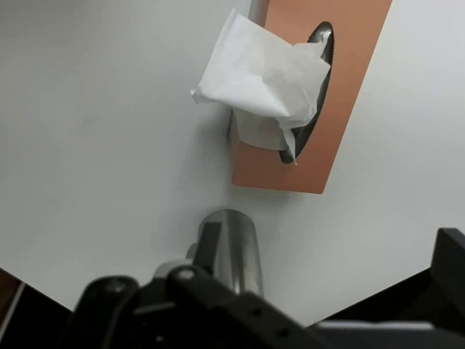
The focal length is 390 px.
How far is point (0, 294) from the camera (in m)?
0.998
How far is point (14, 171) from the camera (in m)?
0.560
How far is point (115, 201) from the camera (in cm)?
61.0
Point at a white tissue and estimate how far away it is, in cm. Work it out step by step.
Pixel: (260, 75)
Edges: (207, 66), (316, 103)
Size in pixels = sqrt((316 - 207)^2 + (103 - 66)^2) = 115 px
Real size: about 10.1 cm
Depth = focal length * real size / size in pixels = 390 * 10.1 / 115 = 34.3 cm
